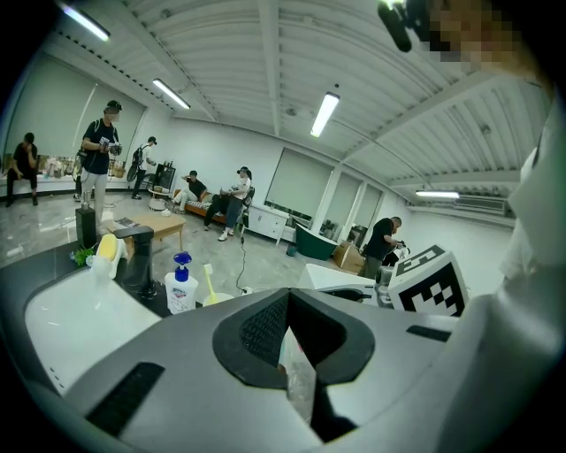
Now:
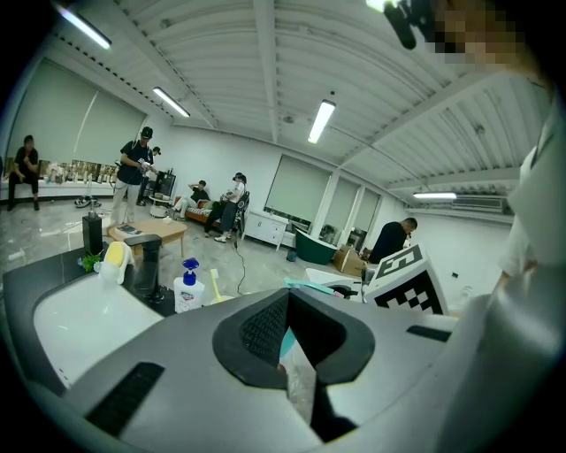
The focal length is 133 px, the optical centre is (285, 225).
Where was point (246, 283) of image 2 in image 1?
[245, 277]
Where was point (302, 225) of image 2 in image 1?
[302, 220]
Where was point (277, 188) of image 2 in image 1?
[278, 182]
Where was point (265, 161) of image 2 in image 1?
[266, 154]
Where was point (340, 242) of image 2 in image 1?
[341, 238]
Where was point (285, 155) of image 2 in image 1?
[286, 148]
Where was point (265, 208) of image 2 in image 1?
[266, 202]
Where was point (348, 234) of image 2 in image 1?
[349, 230]
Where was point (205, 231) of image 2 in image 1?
[205, 224]
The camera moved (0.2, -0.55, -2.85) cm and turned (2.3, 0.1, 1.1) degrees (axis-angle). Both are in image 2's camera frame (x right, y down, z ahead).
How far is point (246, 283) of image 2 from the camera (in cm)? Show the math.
Same point in image 1: (245, 277)
Lens distortion: small
With the camera's turn undone = (245, 277) rotated by (-2.3, -0.1, -1.1) degrees = (245, 284)
Parallax in x = 245 - 246 = -1 px, too small to triangulate
Estimated depth ~ 163.2 cm
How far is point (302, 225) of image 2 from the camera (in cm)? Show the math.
Same point in image 1: (302, 220)
Lens distortion: small
With the camera's turn undone = (302, 220) rotated by (-2.3, -0.1, -1.1) degrees = (302, 225)
Parallax in x = 302 - 302 = 0 px, too small to triangulate
Estimated depth ~ 376.5 cm
